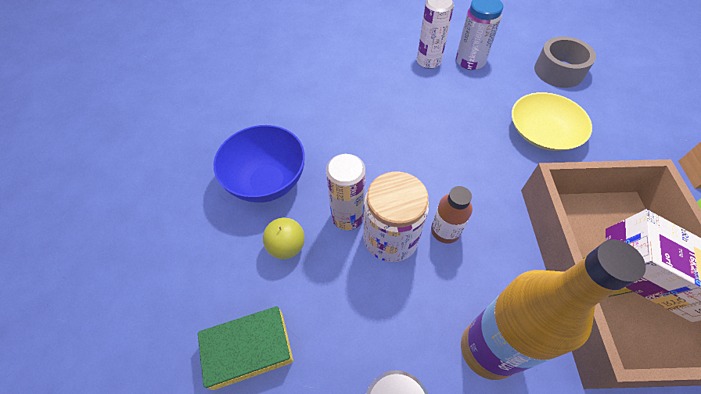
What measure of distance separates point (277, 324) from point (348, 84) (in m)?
0.50

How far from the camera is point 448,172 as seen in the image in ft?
2.18

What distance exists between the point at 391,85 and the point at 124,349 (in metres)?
0.64

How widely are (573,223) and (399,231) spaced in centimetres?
31.3

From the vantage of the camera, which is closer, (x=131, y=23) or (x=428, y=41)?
(x=428, y=41)

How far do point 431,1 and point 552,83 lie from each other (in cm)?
29.7

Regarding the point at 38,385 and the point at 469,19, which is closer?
the point at 38,385

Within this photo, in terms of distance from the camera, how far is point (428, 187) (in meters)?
0.65

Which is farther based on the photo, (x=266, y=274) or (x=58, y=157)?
(x=58, y=157)

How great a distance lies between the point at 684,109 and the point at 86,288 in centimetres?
108.7

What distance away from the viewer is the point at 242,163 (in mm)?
662

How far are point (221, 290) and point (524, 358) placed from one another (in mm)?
403

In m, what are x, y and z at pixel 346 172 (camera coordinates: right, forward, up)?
(-0.005, 0.503, 0.032)

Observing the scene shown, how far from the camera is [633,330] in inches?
20.34

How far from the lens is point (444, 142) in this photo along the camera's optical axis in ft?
2.30

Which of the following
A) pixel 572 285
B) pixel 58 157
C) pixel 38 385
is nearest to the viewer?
pixel 572 285

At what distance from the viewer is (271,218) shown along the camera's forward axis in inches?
24.46

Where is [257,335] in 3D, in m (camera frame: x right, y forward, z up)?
(-0.120, 0.492, -0.178)

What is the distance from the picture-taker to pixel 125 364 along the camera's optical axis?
0.51 m

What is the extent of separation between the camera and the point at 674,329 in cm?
51.6

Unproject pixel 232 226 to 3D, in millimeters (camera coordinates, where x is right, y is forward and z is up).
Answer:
(-189, 615, -47)

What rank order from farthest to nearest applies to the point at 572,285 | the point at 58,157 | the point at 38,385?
1. the point at 58,157
2. the point at 38,385
3. the point at 572,285

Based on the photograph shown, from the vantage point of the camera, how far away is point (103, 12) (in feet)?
3.08
